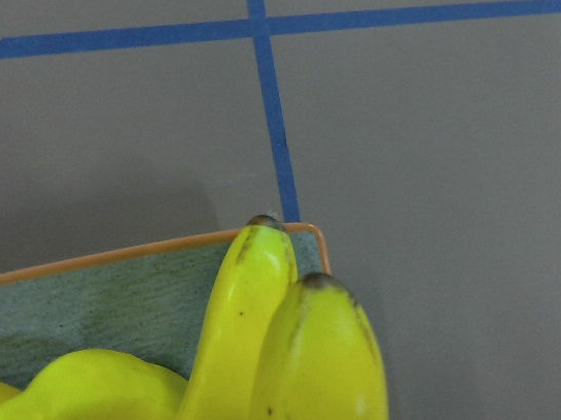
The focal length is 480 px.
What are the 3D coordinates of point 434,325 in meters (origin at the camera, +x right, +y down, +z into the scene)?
(0.100, 0.075, 0.313)

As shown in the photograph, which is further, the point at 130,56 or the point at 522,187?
the point at 522,187

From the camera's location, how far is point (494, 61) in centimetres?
32.1

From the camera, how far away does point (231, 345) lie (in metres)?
0.162

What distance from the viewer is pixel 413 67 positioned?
30.3cm

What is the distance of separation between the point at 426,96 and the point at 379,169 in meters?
0.057

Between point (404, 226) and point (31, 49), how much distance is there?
23.2cm

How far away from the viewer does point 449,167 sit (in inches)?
12.35

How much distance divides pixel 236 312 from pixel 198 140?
0.411 feet

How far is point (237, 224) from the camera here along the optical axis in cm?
27.1

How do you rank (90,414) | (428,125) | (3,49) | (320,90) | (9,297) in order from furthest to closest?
1. (428,125)
2. (320,90)
3. (3,49)
4. (9,297)
5. (90,414)

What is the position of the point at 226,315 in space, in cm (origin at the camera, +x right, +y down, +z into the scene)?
(-1.9, 3.7, 16.7)

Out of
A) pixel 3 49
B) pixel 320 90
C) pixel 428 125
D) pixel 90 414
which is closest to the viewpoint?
pixel 90 414

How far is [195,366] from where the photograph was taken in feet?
0.535

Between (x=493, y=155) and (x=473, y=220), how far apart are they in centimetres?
4.6

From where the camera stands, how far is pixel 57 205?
243 mm

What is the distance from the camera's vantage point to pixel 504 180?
0.327 meters

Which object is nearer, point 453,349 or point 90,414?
point 90,414

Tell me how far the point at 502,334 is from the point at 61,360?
283 mm

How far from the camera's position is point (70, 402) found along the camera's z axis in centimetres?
15.7

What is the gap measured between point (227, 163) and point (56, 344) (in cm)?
12.6

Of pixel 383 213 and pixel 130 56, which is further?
pixel 383 213

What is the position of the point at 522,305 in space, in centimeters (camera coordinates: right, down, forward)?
(16.7, 6.7, 33.4)
